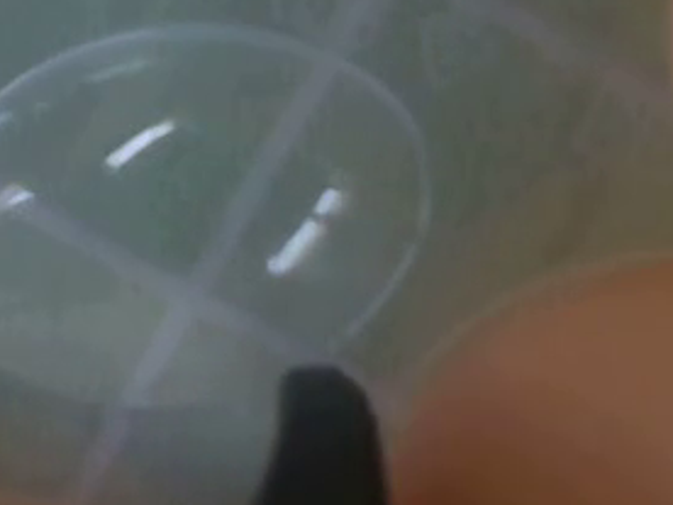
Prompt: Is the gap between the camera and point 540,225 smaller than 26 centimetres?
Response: Yes.

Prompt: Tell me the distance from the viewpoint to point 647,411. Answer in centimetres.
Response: 11.3 centimetres.

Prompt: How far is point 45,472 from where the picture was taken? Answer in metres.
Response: 0.157 metres.

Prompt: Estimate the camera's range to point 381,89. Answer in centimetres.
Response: 13.8 centimetres.

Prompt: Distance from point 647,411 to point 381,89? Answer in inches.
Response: 1.6 inches.

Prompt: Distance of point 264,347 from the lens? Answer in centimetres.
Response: 15.0 centimetres.

